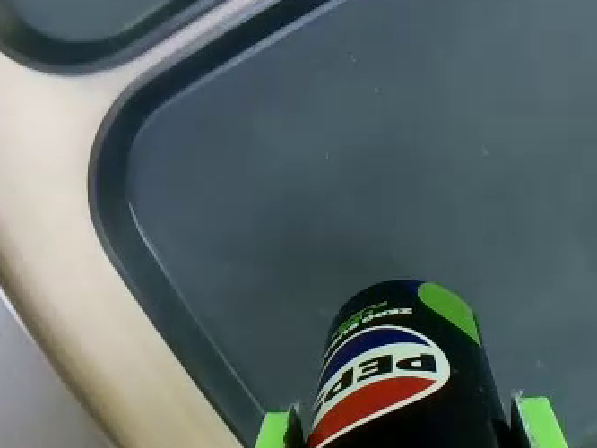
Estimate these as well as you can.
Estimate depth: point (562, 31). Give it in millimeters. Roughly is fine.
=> 245 mm
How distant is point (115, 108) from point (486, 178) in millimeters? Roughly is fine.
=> 159 mm
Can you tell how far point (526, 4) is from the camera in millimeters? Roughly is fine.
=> 244 mm
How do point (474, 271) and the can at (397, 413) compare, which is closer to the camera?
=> the can at (397, 413)
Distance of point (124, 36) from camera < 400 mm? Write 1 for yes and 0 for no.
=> 1
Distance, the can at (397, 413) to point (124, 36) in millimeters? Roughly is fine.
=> 198 mm
